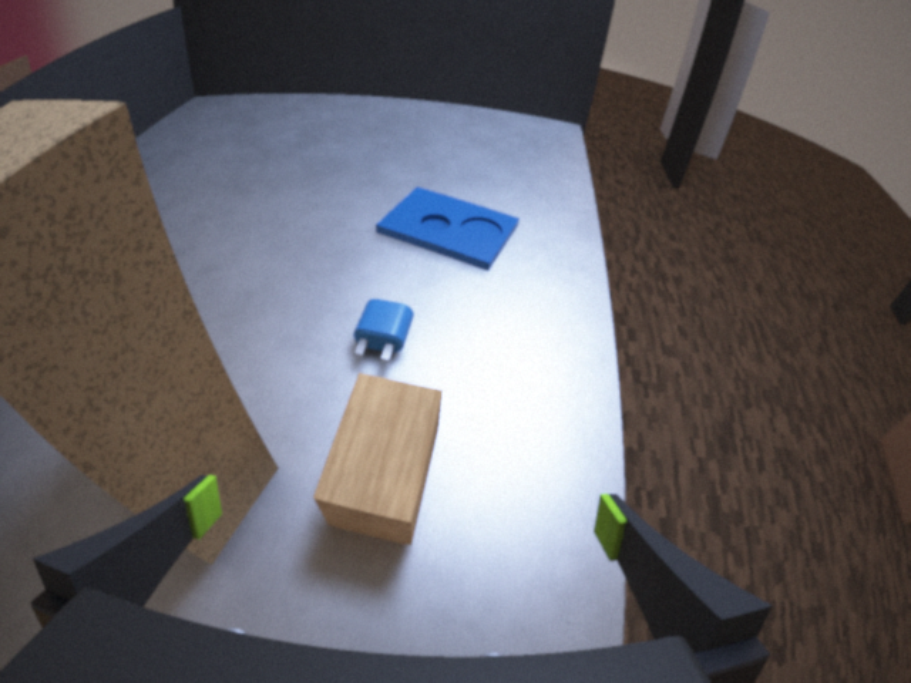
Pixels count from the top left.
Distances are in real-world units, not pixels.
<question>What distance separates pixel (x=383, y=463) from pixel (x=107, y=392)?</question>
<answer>About 15.8 cm</answer>
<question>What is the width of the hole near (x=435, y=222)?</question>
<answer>About 3.3 cm</answer>
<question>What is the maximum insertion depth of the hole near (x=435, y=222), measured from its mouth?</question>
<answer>About 0.8 cm</answer>
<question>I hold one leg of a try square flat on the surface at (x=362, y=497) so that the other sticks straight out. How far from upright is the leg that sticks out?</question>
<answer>About 0°</answer>
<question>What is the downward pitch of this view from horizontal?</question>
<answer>About 49°</answer>
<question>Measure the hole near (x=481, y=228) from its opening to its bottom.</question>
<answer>About 0.5 cm</answer>
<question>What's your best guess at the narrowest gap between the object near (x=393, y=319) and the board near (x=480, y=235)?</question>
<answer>About 9.8 cm</answer>
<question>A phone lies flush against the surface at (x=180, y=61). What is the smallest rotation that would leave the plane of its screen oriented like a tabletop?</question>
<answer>About 90°</answer>
